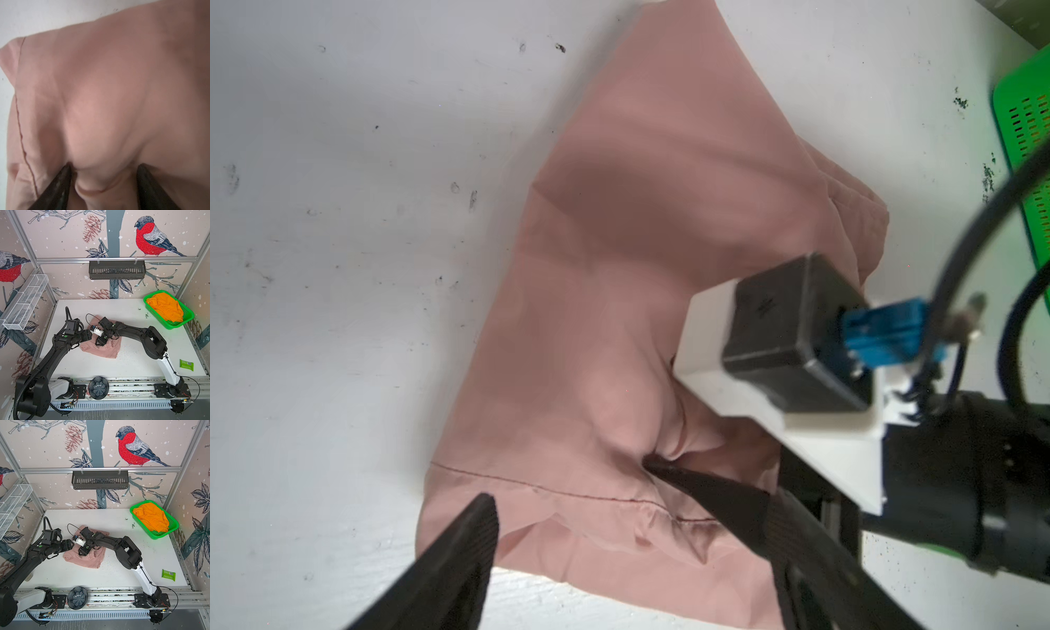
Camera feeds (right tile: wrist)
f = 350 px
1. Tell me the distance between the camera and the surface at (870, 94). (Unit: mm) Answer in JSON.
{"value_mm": 336}
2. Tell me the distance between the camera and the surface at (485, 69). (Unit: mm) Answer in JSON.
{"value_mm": 197}
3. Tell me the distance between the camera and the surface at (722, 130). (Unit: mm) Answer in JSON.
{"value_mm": 216}
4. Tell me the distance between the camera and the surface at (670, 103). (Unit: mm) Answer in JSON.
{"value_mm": 209}
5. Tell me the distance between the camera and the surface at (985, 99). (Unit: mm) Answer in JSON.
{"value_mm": 419}
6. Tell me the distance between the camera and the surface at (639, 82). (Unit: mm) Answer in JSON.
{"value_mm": 205}
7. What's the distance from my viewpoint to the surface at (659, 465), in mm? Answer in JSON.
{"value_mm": 187}
